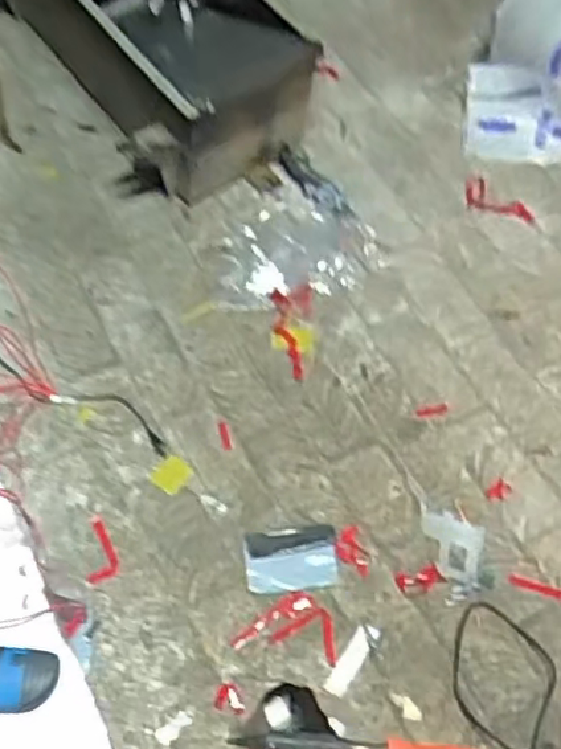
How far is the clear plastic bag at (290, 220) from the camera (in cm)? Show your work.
Opposite edges: (338, 186), (225, 303)
True span ≈ 32.7 cm
Span in pixels = √((338 - 225)² + (303 - 186)²) = 163 px
Focal length ≈ 800 px
Depth = focal length × true span / span in pixels = 800 × 32.7 / 163 = 160.5 cm
